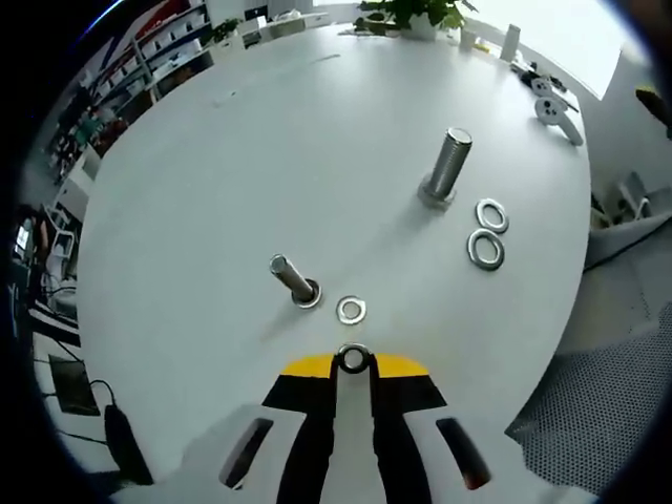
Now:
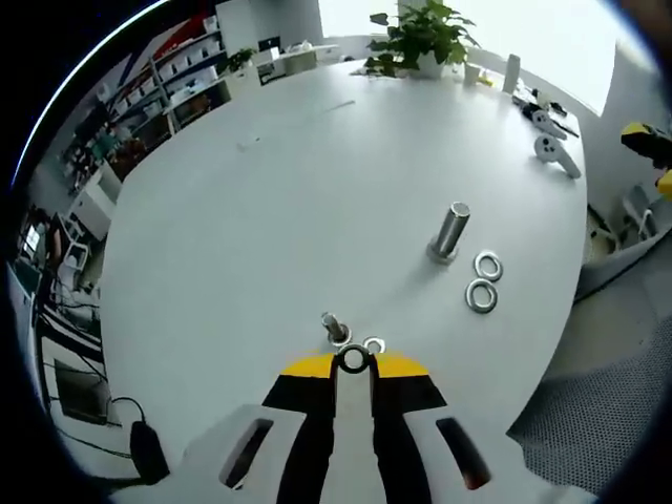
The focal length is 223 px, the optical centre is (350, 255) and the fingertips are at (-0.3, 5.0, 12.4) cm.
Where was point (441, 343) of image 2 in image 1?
[438, 305]
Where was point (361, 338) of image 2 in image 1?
[334, 298]
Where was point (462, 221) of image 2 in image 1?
[463, 150]
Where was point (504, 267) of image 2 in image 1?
[510, 219]
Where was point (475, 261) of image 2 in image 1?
[476, 209]
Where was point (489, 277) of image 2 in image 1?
[494, 228]
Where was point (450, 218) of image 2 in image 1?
[448, 147]
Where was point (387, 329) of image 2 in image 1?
[372, 286]
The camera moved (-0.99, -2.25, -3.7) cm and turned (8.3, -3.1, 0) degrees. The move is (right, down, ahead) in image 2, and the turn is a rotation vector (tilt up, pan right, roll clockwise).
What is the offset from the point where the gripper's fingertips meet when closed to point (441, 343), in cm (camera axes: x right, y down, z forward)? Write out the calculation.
Match in image 1: (438, 305)
Lens distortion: too large to triangulate
Estimated depth ~ 17.2 cm
Right of the camera ~ 8.0 cm
Down from the camera ~ 7.7 cm
Offset = (right, down, depth) - fingertips = (8.0, 7.7, 17.2) - (-0.3, 5.0, 12.4) = (8.3, 2.7, 4.8) cm
Would the fingertips close on that exact spot? no
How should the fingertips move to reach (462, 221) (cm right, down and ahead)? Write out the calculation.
Match in image 1: (463, 150)
Lens distortion: too large to triangulate
Estimated depth ~ 16.3 cm
Right of the camera ~ 9.1 cm
Down from the camera ~ -2.8 cm
Offset = (right, down, depth) - fingertips = (9.1, -2.8, 16.3) - (-0.3, 5.0, 12.4) = (9.4, -7.8, 3.9) cm
Would the fingertips close on that exact spot? no
